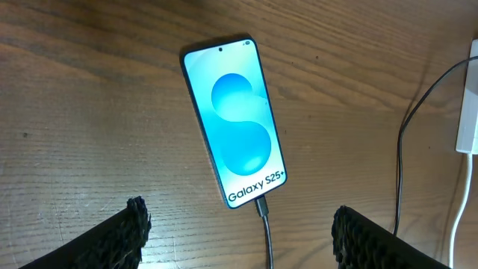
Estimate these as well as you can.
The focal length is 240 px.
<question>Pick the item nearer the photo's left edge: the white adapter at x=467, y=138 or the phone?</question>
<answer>the phone</answer>
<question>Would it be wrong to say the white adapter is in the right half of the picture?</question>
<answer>no</answer>
